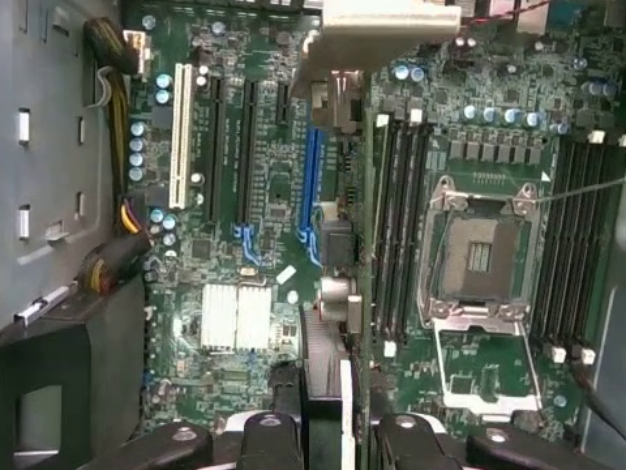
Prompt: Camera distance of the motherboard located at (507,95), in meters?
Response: Approximately 0.328 meters.

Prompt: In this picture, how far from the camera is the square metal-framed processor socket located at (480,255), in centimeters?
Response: Approximately 34.4 centimeters.

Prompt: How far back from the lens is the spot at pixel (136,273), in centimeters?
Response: Approximately 29.5 centimeters.

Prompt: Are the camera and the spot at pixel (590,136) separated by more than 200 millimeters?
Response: Yes.

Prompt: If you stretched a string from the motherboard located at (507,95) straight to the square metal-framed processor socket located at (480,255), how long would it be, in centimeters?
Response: Approximately 10.4 centimeters.

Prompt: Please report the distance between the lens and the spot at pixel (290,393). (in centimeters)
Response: Approximately 12.9 centimeters.

